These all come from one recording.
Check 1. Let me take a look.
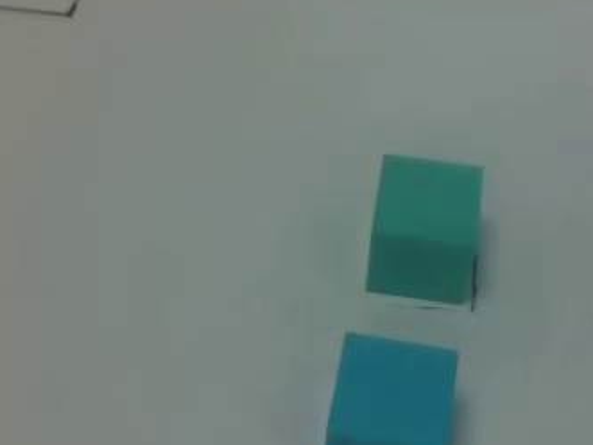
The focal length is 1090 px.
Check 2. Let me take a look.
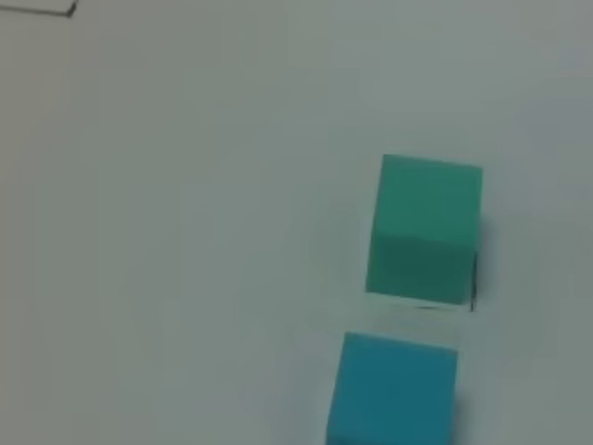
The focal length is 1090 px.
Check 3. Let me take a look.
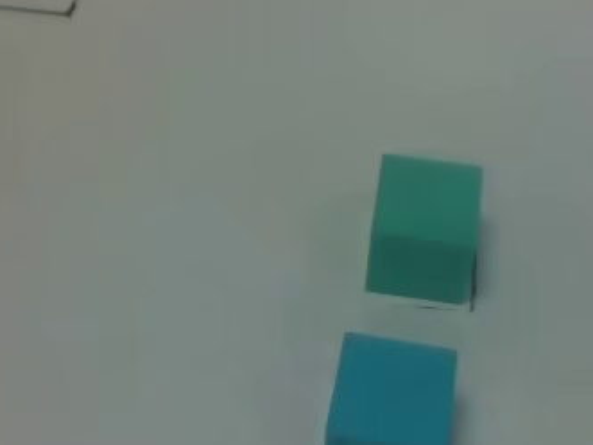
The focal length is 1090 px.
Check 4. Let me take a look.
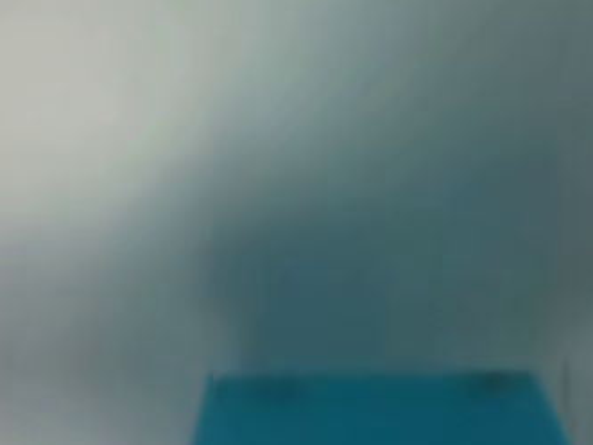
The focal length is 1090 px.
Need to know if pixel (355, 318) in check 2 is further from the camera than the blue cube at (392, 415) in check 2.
Yes.
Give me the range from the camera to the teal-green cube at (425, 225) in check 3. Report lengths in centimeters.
41.3
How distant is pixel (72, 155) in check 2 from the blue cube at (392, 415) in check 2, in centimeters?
20.7
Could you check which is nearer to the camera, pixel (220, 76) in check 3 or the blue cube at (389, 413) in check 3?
blue cube at (389, 413) in check 3
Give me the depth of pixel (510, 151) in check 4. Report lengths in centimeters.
14.2
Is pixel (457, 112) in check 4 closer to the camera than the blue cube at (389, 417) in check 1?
Yes.
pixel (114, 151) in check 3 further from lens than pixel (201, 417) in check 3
Yes.
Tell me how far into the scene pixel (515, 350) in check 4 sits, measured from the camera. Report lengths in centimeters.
15.0
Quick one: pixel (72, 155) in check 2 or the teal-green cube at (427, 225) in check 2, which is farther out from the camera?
pixel (72, 155) in check 2
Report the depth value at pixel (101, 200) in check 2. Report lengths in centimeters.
47.3
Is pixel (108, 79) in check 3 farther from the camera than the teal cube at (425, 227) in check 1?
Yes.
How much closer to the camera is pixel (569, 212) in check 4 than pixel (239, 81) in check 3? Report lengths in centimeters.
38.0
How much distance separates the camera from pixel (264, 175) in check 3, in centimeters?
48.5
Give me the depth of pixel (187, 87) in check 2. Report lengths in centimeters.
52.1
